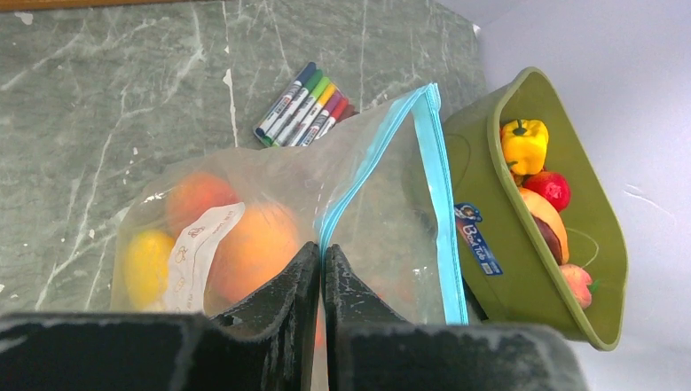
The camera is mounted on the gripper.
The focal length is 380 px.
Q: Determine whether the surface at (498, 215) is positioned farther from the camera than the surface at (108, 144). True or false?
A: true
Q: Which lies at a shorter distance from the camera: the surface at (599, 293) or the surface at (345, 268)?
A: Closer: the surface at (345, 268)
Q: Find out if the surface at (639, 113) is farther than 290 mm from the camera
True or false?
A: true
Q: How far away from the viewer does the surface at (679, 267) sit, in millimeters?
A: It's about 629 mm away.
